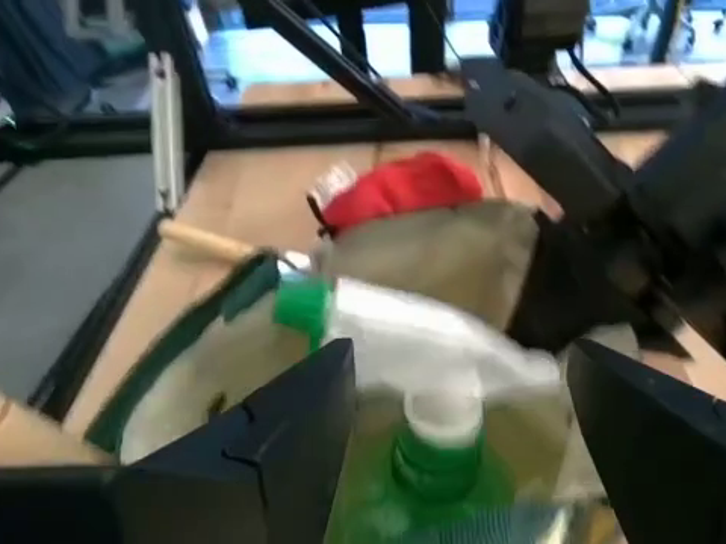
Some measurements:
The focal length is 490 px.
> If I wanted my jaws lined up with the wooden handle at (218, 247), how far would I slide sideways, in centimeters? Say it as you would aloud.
Eighteen centimetres left.
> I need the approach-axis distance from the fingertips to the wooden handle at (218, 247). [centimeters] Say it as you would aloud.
Thirty centimetres.
